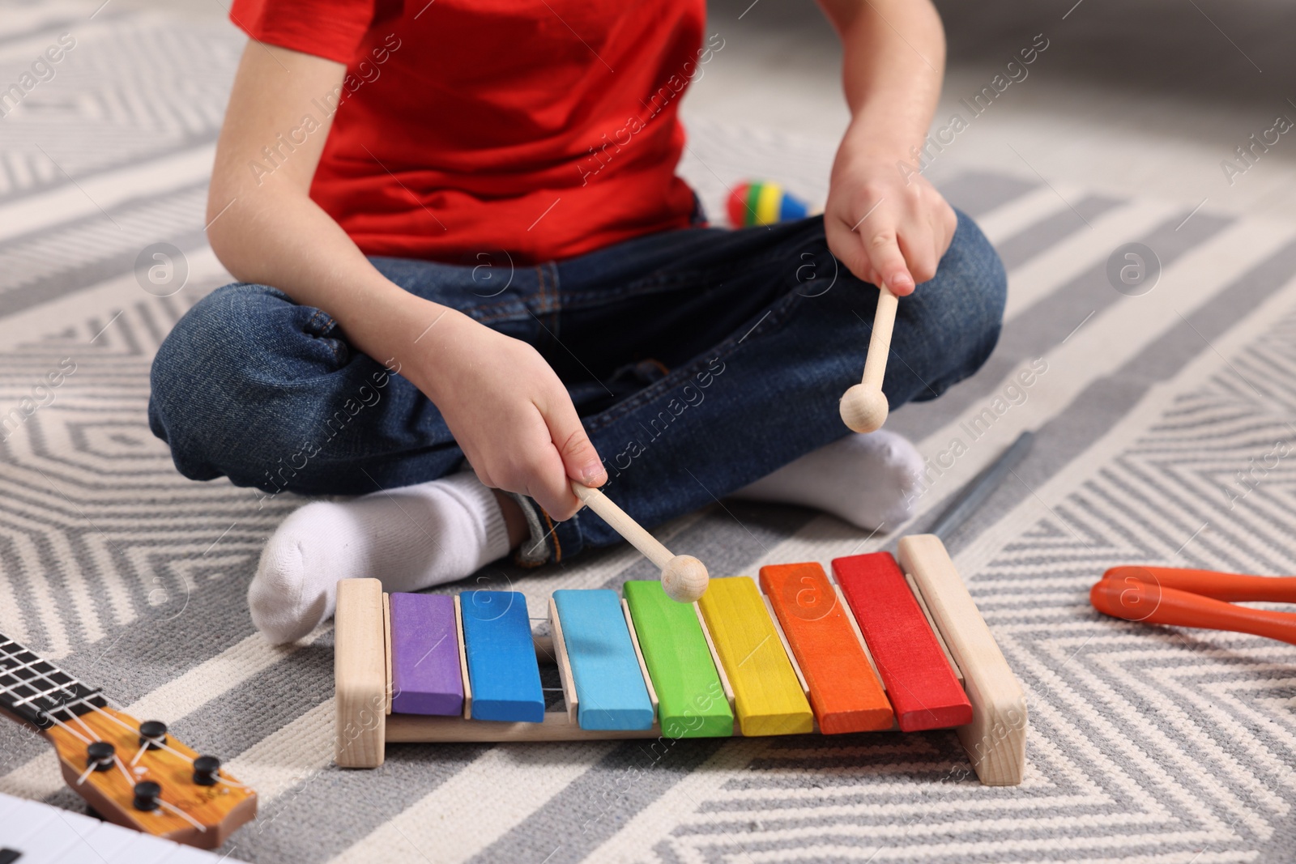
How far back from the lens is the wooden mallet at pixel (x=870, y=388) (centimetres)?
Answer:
Estimated at 82.3 centimetres.
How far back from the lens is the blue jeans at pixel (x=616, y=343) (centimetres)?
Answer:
Estimated at 100.5 centimetres.
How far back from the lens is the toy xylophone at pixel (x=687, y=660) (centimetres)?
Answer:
Estimated at 79.9 centimetres.
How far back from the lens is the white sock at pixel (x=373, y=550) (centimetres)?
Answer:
Estimated at 86.8 centimetres.
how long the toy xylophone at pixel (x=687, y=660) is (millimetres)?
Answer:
I'd say 287 millimetres.
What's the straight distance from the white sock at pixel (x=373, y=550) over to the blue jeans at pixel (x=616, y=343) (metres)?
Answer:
Looks like 0.205 metres.
